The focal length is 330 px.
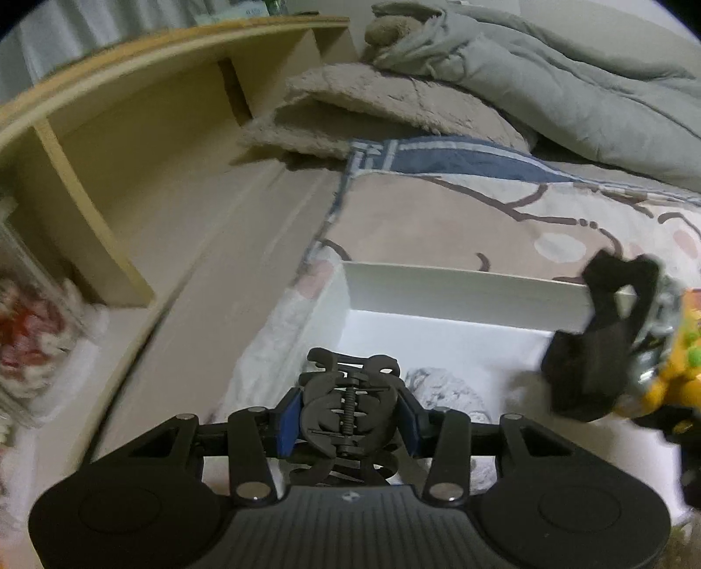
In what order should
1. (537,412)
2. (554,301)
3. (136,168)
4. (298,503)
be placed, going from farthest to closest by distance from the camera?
(136,168) → (554,301) → (537,412) → (298,503)

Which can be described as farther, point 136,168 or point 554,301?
point 136,168

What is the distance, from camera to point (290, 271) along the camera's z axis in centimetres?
35.6

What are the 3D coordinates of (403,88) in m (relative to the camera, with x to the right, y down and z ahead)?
(0.081, -0.349, 0.399)

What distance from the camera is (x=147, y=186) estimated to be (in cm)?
52.1

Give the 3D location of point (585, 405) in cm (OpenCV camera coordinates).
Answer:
(11.1, 4.0, 12.1)

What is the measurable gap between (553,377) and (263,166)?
1.807ft

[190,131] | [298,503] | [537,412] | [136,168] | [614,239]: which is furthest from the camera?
[190,131]

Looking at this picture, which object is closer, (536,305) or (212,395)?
(536,305)

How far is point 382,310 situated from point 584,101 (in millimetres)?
560

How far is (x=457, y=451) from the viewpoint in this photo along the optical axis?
0.244 ft

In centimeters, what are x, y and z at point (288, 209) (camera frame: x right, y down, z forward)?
(-8.7, -15.7, 44.5)

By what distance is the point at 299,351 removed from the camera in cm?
20.2

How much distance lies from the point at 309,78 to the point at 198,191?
286 mm

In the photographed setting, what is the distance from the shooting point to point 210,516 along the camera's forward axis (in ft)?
0.165

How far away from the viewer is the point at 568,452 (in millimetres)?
64

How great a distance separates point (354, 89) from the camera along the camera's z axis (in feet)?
1.313

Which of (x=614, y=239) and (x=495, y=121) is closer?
(x=614, y=239)

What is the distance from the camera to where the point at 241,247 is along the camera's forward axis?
0.397 meters

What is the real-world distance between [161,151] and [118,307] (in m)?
0.400

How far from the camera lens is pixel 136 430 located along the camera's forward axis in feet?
0.806

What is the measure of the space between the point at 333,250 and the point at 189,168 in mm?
547

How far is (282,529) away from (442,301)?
22.1cm
